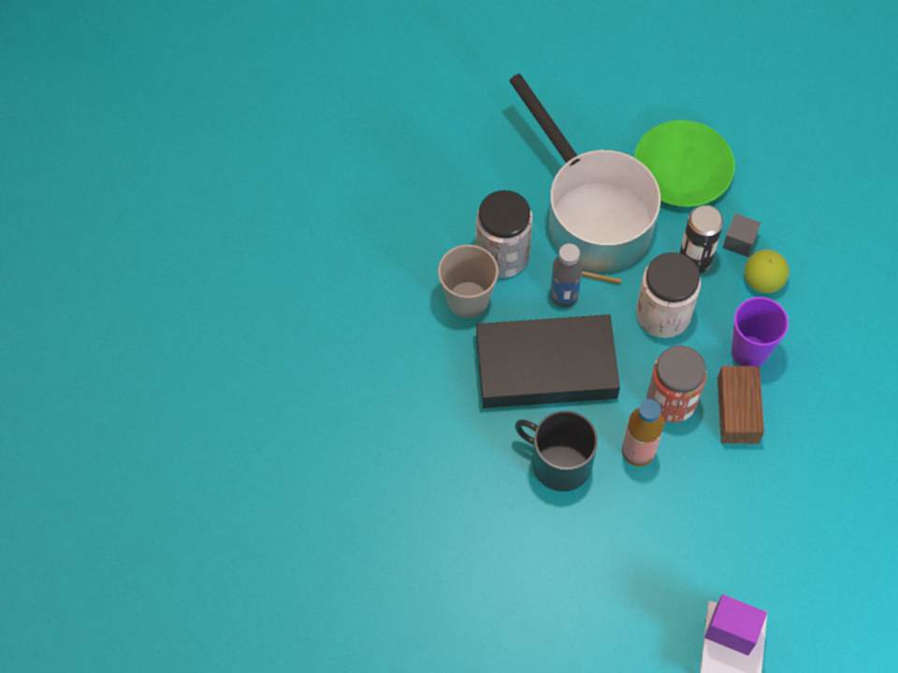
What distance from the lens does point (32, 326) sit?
8.106 ft

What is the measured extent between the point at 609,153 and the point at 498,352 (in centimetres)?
37.2

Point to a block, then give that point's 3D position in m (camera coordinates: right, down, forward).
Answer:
(740, 405), at (0.433, 0.102, 2.352)

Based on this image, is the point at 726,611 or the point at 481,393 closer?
the point at 726,611

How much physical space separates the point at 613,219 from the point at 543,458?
471 millimetres

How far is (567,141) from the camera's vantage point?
2.494 m

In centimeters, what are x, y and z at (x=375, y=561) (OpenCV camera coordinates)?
(-10.7, 32.7, 230.4)

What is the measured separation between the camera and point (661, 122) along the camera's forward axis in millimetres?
2621

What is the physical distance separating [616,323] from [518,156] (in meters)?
0.339

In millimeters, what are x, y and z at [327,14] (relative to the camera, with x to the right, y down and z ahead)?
(-208, -554, 2720)

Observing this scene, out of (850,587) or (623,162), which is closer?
(850,587)

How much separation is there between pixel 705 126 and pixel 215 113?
2.659 ft

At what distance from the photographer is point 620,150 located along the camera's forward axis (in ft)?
8.527

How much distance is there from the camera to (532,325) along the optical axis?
7.930 ft

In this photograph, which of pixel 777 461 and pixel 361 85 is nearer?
pixel 777 461

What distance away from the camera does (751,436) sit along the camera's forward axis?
92.42 inches

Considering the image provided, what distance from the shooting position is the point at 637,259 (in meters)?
2.508

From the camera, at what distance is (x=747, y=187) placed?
256.7 cm
